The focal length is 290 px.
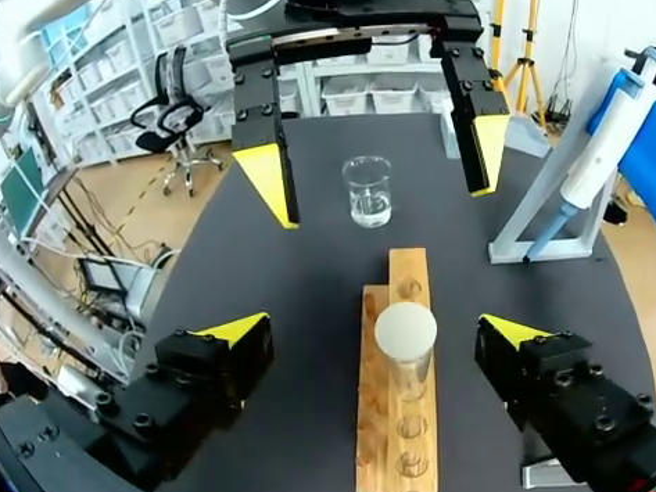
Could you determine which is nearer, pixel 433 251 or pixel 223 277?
pixel 433 251

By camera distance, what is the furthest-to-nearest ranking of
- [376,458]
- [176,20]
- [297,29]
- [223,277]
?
[176,20] → [223,277] → [376,458] → [297,29]

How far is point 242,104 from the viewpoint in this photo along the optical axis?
0.389 ft

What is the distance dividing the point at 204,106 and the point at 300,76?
915mm

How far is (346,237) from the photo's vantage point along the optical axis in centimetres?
41.2

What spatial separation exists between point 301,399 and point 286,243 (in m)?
0.223

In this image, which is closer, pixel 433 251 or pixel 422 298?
pixel 422 298

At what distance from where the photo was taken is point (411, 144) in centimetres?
52.9

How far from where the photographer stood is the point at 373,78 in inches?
71.07

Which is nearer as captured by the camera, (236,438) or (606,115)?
(606,115)

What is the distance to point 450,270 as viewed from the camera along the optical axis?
1.130 ft

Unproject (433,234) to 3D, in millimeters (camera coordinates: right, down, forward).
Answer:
(144, -14, 385)

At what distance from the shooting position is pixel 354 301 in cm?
34.8

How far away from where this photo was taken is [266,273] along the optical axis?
39.8cm

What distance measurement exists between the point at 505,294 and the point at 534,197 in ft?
0.406

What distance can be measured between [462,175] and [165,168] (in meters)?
2.530

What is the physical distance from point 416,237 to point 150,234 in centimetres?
188.5

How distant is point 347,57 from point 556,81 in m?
1.747

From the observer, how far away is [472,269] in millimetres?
338

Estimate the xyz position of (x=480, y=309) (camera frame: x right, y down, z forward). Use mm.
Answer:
(174, 79, 302)

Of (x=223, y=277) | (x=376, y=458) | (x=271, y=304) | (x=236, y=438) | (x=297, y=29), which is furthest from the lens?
(x=223, y=277)

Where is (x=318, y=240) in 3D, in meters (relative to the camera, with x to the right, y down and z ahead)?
(-0.014, -0.008, 0.419)

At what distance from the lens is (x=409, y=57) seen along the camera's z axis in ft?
4.829
